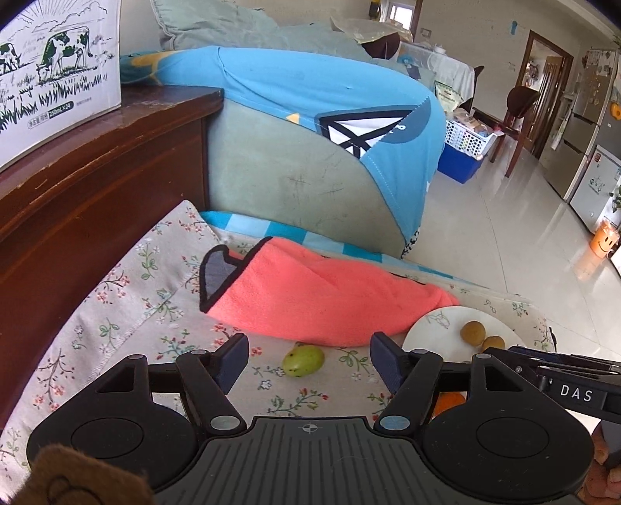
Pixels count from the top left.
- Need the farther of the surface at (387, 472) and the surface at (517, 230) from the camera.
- the surface at (517, 230)
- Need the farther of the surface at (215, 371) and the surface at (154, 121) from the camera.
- the surface at (154, 121)
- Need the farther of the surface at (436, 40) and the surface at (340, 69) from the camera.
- the surface at (436, 40)
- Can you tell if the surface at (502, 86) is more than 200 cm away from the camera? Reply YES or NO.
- YES
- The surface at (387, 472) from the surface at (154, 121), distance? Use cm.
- 32 cm
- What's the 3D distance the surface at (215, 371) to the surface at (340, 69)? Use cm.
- 33 cm
